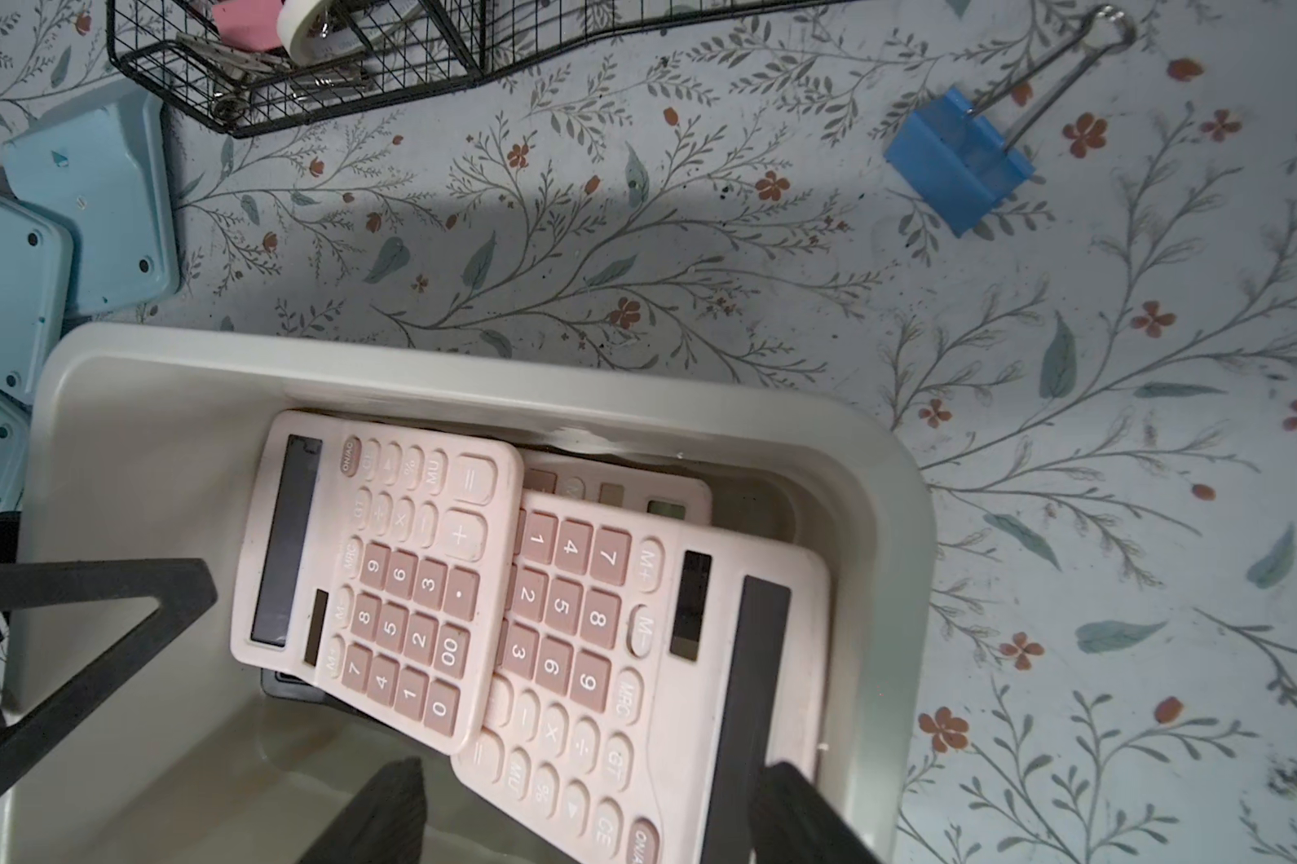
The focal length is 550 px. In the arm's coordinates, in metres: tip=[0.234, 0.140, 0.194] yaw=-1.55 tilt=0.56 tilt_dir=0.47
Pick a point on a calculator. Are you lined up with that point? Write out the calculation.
Calculator: at (662, 645)
Going straight down, the gripper lands at: (664, 653)
Error right in the image ≈ -0.001 m
Error up in the image ≈ 0.002 m
Image right, in the arm's axes = (cos(yaw), sin(yaw)) = (cos(-1.55), sin(-1.55)) = (0.021, -1.000)
Image up, in the arm's axes = (-sin(yaw), cos(yaw)) = (1.000, 0.021)
Move = error right × image right + error up × image up = -0.001 × (0.021, -1.000) + 0.002 × (1.000, 0.021) = (0.002, 0.001) m
New position = tip + move = (0.234, 0.140) + (0.002, 0.001) = (0.236, 0.141) m
Distance to move = √(0.002² + 0.001²) = 0.002 m
Lined up (within 0.02 m)? 0.002 < 0.02, so yes
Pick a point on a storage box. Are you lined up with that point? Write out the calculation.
Storage box: at (146, 835)
Going straight down, the gripper lands at: (664, 653)
Error right in the image ≈ -0.219 m
Error up in the image ≈ -0.088 m
Image right, in the arm's axes = (cos(yaw), sin(yaw)) = (cos(-1.55), sin(-1.55)) = (0.021, -1.000)
Image up, in the arm's axes = (-sin(yaw), cos(yaw)) = (1.000, 0.021)
Move = error right × image right + error up × image up = -0.219 × (0.021, -1.000) + (-0.088) × (1.000, 0.021) = (-0.093, 0.217) m
New position = tip + move = (0.234, 0.140) + (-0.093, 0.217) = (0.141, 0.357) m
Distance to move = √((-0.093)² + 0.217²) = 0.236 m
Lined up (within 0.02 m)? 0.236 ≥ 0.02, so no
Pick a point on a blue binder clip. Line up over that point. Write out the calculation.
Blue binder clip: at (967, 166)
Going straight down, the gripper lands at: (664, 653)
Error right in the image ≈ 0.116 m
Error up in the image ≈ 0.178 m
Image right, in the arm's axes = (cos(yaw), sin(yaw)) = (cos(-1.55), sin(-1.55)) = (0.021, -1.000)
Image up, in the arm's axes = (-sin(yaw), cos(yaw)) = (1.000, 0.021)
Move = error right × image right + error up × image up = 0.116 × (0.021, -1.000) + 0.178 × (1.000, 0.021) = (0.180, -0.112) m
New position = tip + move = (0.234, 0.140) + (0.180, -0.112) = (0.414, 0.028) m
Distance to move = √(0.180² + (-0.112)²) = 0.212 m
Already lined up (within 0.02 m)? 0.212 ≥ 0.02, so no
